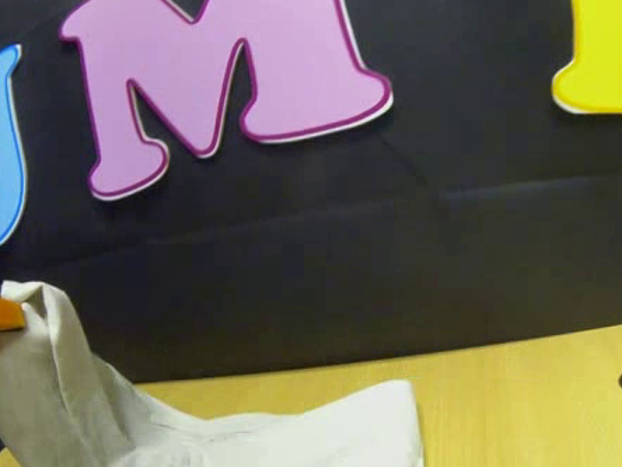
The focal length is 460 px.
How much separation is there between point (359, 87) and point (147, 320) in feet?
1.428

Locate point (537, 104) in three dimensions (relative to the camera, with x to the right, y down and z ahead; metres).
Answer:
(0.208, -0.153, 0.384)

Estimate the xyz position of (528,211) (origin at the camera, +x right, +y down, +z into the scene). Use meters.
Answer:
(0.221, -0.032, 0.424)

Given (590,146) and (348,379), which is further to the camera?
(348,379)

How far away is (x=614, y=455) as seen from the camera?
25.9 centimetres

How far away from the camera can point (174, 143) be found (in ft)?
1.575

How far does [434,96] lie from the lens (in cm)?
40.8

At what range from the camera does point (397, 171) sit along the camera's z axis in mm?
442

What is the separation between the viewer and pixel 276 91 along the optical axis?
438 millimetres

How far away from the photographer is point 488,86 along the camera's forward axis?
0.391m

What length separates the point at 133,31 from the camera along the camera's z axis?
440mm

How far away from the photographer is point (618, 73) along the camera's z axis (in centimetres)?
34.4

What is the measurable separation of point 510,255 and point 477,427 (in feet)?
0.692

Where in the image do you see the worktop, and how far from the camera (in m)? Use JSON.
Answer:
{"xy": [523, 456], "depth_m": 0.303}

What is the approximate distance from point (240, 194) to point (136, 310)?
257 millimetres

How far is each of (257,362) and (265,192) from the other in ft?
0.856
